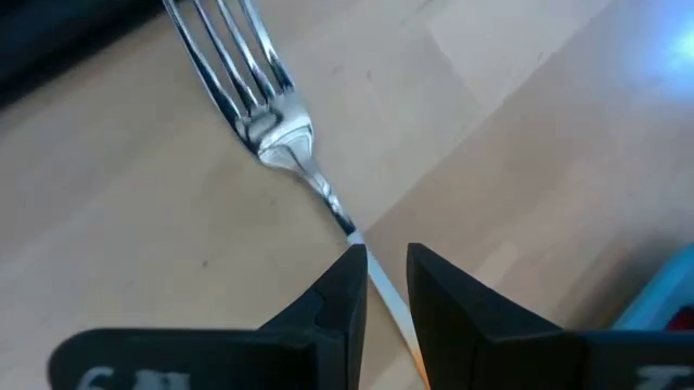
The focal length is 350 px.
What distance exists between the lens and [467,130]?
0.151 m

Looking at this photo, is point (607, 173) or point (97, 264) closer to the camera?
point (97, 264)

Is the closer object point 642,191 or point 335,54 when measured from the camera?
point 335,54

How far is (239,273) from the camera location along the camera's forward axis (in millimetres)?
120

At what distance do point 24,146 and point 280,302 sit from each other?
89 millimetres

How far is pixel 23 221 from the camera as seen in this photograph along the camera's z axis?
0.327 feet

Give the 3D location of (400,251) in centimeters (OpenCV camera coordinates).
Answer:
(2.0, 2.1, 14.0)

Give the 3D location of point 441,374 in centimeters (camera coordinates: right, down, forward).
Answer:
(1.9, 3.7, 7.3)

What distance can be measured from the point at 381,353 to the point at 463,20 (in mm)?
143

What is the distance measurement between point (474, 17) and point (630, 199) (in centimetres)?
13.0

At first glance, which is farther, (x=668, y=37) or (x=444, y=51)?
(x=668, y=37)

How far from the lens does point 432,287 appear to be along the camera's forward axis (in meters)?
0.077

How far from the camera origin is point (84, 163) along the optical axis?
104 millimetres

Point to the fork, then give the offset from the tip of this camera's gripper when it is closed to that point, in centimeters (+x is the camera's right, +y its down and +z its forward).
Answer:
(284, 142), offset (-3.3, -3.9, 1.3)

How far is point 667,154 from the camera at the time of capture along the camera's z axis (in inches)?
7.76

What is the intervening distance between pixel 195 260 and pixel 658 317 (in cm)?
19.9

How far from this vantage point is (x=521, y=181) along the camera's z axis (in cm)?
16.1

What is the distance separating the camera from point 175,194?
11.3cm
